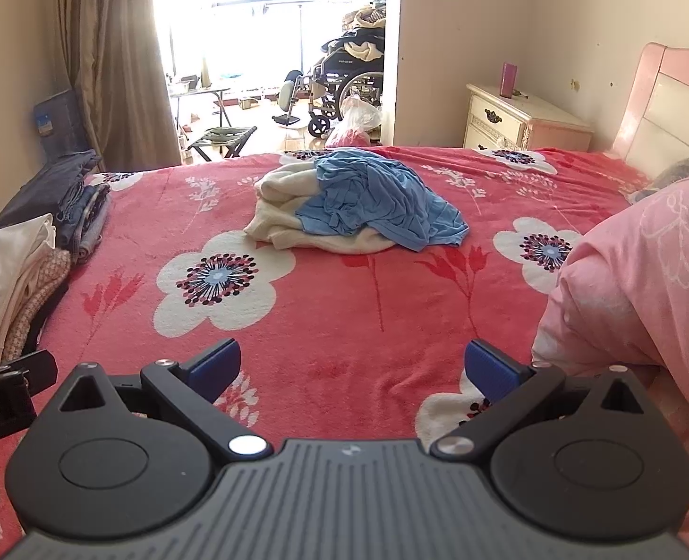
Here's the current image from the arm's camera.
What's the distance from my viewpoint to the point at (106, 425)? 5.8 cm
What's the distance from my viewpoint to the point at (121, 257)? 59.5 cm
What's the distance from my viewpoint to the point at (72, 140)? 129.1 cm
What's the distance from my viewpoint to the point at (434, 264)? 59.0 cm
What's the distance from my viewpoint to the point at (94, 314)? 48.3 cm
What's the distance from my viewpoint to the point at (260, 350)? 45.5 cm
